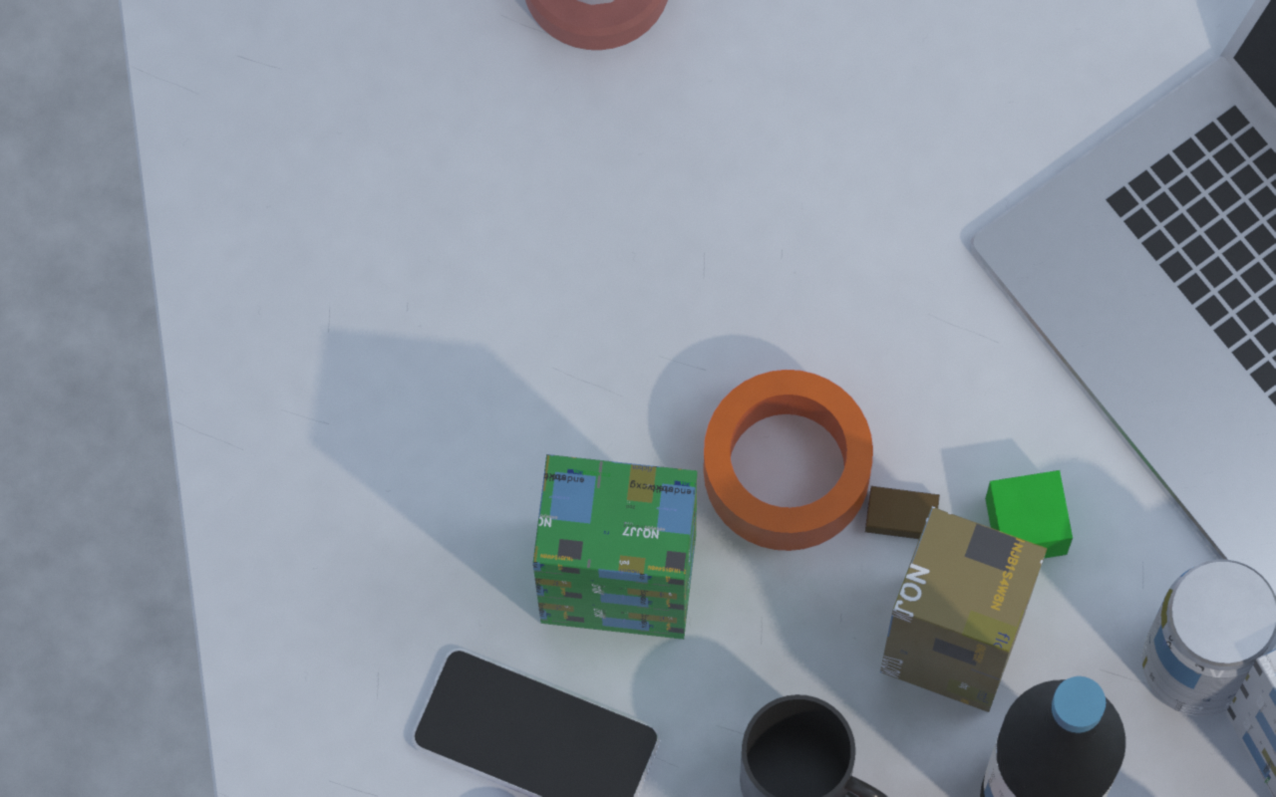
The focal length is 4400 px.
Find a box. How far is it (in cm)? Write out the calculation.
Pixel: (615, 546)
Edges: (536, 537), (693, 555)
Apparent span = sqrt((693 - 536)**2 + (555 - 537)**2) = 158 px
Real span ~ 9.7 cm
Depth = focal length * real span / apparent span = 4400 * 9.7 / 158 = 270.1 cm
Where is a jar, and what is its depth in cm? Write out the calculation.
Pixel: (1209, 636)
Edges: (1162, 600), (1250, 667)
Apparent span = sqrt((1250 - 1162)**2 + (667 - 600)**2) = 111 px
Real span ~ 6.8 cm
Depth = focal length * real span / apparent span = 4400 * 6.8 / 111 = 269.5 cm
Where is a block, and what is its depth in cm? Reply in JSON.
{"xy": [898, 511], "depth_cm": 286.8}
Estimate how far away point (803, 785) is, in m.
2.832
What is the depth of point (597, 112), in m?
2.964
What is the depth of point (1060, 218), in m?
2.928
